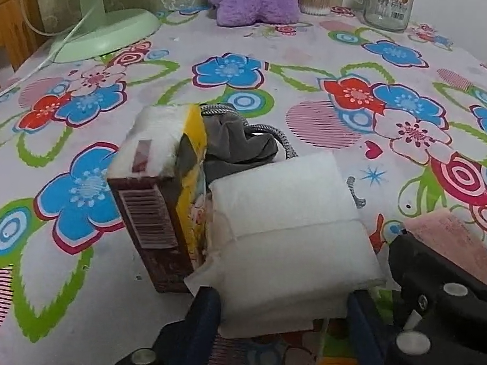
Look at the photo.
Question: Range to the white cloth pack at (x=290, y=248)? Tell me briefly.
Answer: Roughly 5.1 in.

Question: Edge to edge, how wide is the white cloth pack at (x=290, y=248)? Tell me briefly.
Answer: Somewhere near 3.0 in.

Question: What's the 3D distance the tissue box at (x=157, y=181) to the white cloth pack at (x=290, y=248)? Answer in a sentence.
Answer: The distance is about 2.3 in.

